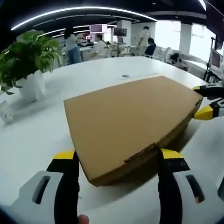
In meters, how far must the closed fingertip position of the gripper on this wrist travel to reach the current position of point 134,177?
0.09

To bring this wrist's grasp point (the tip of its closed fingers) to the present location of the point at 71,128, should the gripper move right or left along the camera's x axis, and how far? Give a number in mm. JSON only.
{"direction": "left", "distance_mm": 55}

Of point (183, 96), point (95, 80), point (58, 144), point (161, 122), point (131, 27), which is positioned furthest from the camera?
point (131, 27)

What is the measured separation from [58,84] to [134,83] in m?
0.43

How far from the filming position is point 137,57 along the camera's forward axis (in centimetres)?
98.6

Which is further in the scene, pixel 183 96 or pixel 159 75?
pixel 159 75

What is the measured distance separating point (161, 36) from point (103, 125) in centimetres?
617.5

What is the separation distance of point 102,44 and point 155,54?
1.49 meters

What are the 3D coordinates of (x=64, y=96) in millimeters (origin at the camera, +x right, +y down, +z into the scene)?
(-194, -64, 369)

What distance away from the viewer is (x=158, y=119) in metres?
0.12

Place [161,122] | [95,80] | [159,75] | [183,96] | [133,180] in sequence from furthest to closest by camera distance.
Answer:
[159,75], [95,80], [183,96], [133,180], [161,122]

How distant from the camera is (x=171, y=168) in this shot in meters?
0.06

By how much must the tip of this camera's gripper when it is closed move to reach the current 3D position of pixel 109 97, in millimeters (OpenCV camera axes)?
(-7, -69, 40)

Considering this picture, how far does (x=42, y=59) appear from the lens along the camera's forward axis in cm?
24.1

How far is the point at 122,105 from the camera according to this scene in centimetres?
14.9

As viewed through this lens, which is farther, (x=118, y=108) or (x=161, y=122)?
(x=118, y=108)

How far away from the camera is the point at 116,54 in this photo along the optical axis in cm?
366.5

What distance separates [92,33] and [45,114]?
11.247 ft

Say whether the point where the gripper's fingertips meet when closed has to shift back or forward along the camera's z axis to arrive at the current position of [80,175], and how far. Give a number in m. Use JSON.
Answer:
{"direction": "forward", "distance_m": 0.025}

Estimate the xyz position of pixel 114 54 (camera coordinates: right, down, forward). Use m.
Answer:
(0.067, -2.444, 3.703)

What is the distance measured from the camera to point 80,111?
142 mm

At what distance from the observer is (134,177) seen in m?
0.15

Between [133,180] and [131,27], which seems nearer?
[133,180]

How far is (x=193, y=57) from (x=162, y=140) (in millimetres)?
5204

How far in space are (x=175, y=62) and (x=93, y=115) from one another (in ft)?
16.38

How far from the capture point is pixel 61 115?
28.0 cm

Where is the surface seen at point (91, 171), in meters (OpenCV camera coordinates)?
(-0.020, 0.056, 0.079)
